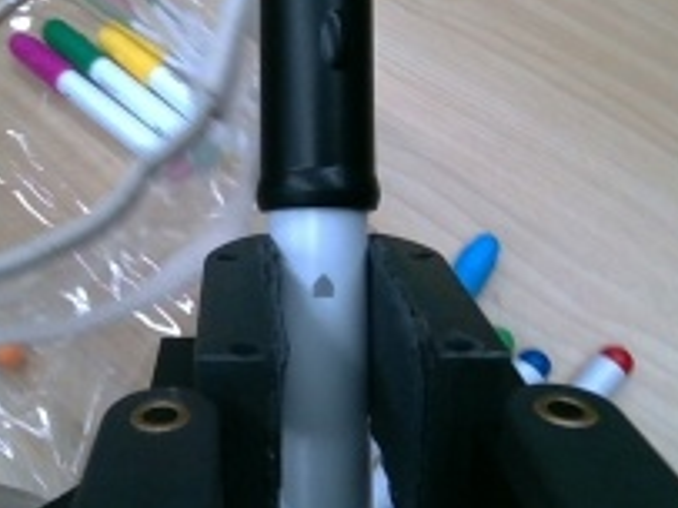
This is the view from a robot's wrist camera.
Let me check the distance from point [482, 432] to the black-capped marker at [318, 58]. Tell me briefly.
My estimate is 0.063 meters.
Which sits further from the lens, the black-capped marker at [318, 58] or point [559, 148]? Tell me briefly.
Point [559, 148], by depth.
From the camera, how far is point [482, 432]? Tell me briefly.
That's 0.080 meters.
